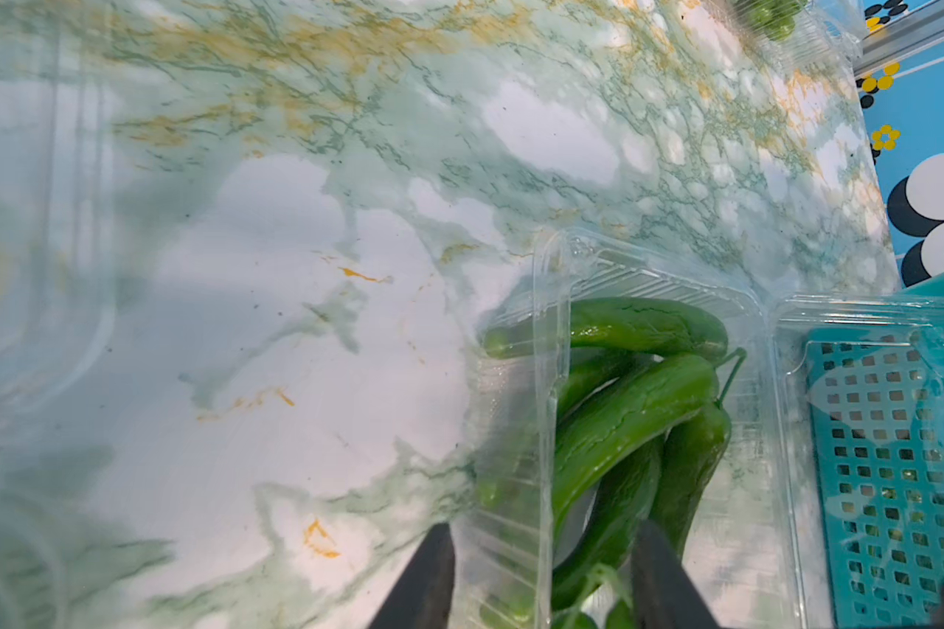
- Should you shift left or right to be lined up with the teal basket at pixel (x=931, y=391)?
- That's right.
- Along the line the hand is pointing, how far ahead of the fingertips does the teal basket lie?
- 17 cm or so.
